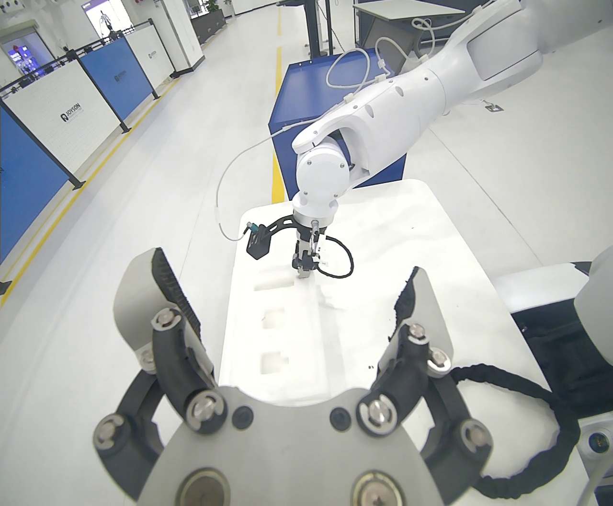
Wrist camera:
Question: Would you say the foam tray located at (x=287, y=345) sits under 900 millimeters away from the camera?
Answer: Yes.

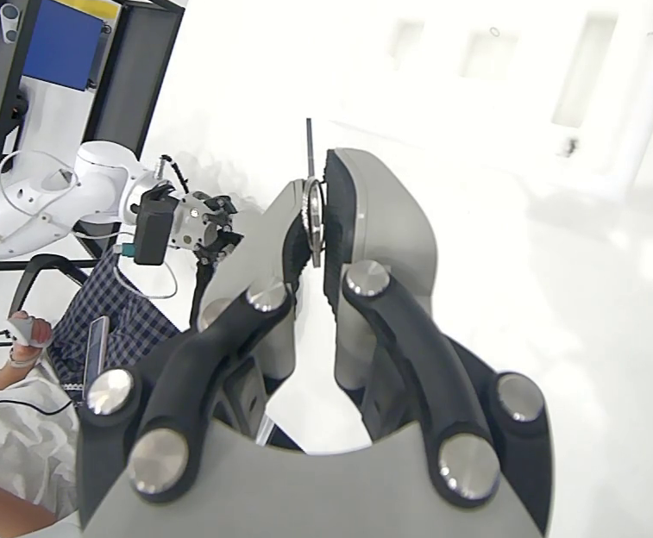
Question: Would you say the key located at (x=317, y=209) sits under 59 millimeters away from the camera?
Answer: No.

